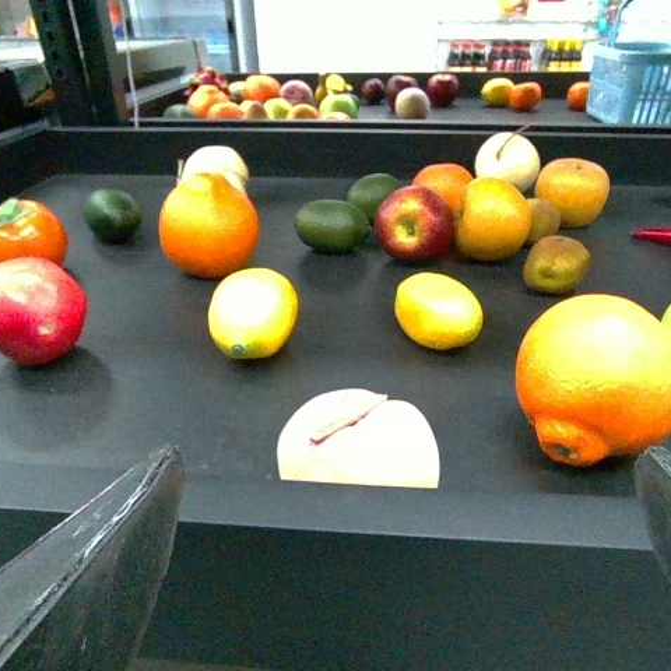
For alignment with the large orange, would you move the gripper left or right?
right

Am I, at my fingertips, closer than 19 in to the pale fruit?
yep

How far does the hand need to go straight ahead to be even with the large orange (inches)? No need to be exact.
6

